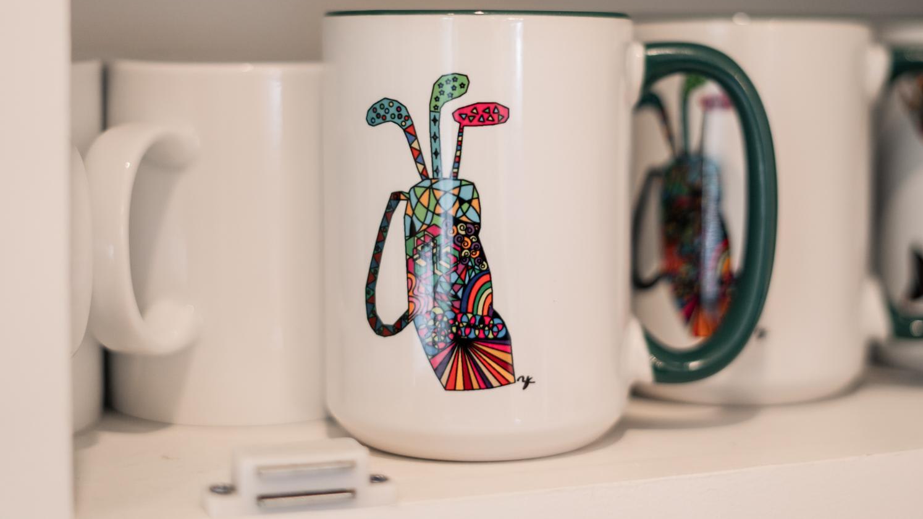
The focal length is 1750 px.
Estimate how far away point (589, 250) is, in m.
0.471
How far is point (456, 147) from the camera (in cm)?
45.6
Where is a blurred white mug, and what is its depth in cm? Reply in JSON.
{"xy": [811, 202], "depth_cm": 52.5}
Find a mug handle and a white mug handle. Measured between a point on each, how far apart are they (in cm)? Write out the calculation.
Mug handle: pixel (755, 220), depth ≈ 49.7 cm
White mug handle: pixel (115, 240), depth ≈ 46.7 cm
Gap across the image ≈ 17.4 cm
Depth gap = 49.7 - 46.7 = 3.0 cm
Straight-line distance = √(gap across the image² + depth gap²) = √(17.4² + 3.0²) = 17.7 cm
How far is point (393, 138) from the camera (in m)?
0.462
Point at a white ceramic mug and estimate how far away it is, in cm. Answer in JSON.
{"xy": [534, 245], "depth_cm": 46.2}
